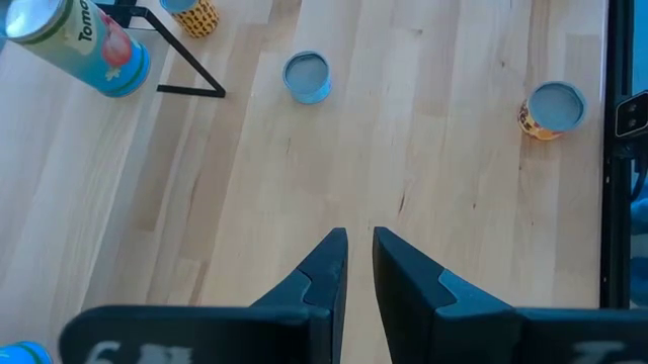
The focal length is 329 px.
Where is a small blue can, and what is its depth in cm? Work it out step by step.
Location: (307, 78)
Edges: (307, 50), (307, 103)
Apparent span = 103 - 50 = 53 px
Physical span: about 7.2 cm
Distance from the camera = focal length * physical span / apparent span = 329 * 7.2 / 53 = 44.7 cm
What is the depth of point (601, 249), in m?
0.383
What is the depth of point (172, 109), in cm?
50.1
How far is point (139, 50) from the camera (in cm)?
33.0
